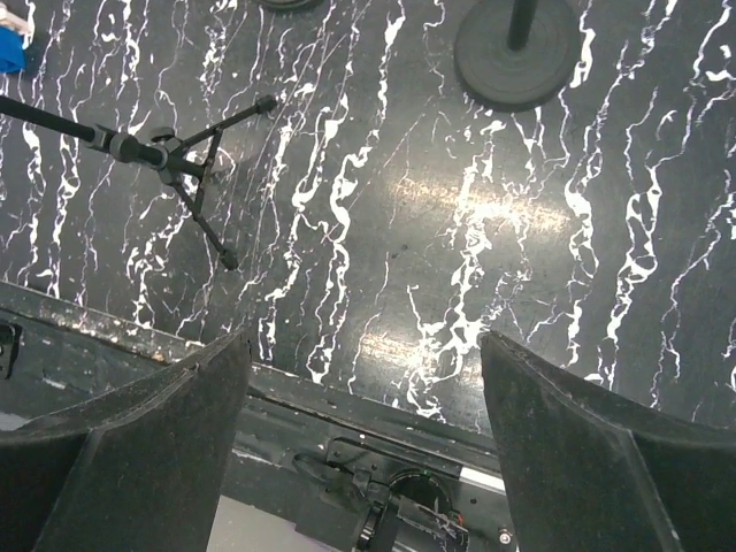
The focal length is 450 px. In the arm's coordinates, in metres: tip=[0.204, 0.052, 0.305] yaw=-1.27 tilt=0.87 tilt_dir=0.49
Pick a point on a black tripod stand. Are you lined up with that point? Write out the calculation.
Black tripod stand: pixel (165, 155)
Spot straight below the gripper: (432, 295)
Offset right in the picture ~ -0.221 m
Offset up in the picture ~ 0.121 m
Picture right, in the arm's axes = (cos(yaw), sin(yaw)) = (cos(-1.27), sin(-1.27)) = (0.296, -0.955)
Picture up, in the arm's axes = (-sin(yaw), cos(yaw)) = (0.955, 0.296)
Move = offset right * picture right + offset up * picture up = -0.221 * (0.296, -0.955) + 0.121 * (0.955, 0.296) = (0.050, 0.247) m
New position = tip + move = (0.204, 0.052) + (0.050, 0.247) = (0.254, 0.299) m
Length of the move = sqrt(0.050**2 + 0.247**2) = 0.252 m
Lined up (within 0.02 m)? 0.252 >= 0.02, so no
